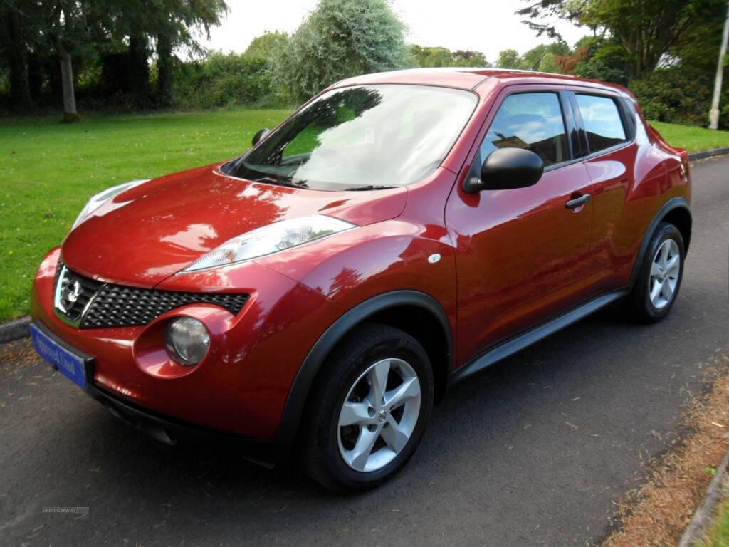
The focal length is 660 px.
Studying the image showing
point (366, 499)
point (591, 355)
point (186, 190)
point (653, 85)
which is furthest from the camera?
point (653, 85)

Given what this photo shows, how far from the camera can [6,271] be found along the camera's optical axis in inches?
215

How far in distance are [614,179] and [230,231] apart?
2.46 metres

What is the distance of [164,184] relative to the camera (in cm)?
369

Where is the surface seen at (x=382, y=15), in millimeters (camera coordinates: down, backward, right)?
(-9549, -24328, 672)

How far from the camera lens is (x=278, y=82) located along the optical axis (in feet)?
84.6

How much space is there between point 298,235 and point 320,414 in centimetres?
71

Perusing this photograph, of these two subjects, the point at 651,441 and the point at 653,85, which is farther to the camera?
the point at 653,85

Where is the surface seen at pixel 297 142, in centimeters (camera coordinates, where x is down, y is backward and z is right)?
(-76, -381, -39)

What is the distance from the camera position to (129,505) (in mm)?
2730

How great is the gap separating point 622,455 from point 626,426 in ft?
1.02

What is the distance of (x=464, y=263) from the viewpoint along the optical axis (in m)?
2.99

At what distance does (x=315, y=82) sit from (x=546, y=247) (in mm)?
22527

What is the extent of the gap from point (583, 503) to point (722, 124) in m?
23.1

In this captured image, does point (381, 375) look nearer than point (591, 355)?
Yes

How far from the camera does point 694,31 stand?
78.5 feet

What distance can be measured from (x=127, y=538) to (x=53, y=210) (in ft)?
19.9

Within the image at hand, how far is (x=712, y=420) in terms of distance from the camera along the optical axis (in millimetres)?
3457

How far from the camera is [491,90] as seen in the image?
3402 millimetres

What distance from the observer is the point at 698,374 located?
4012mm

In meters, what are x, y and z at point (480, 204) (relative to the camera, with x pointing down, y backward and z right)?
(-0.33, -3.12, 0.55)

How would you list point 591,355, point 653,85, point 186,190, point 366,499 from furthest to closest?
1. point 653,85
2. point 591,355
3. point 186,190
4. point 366,499
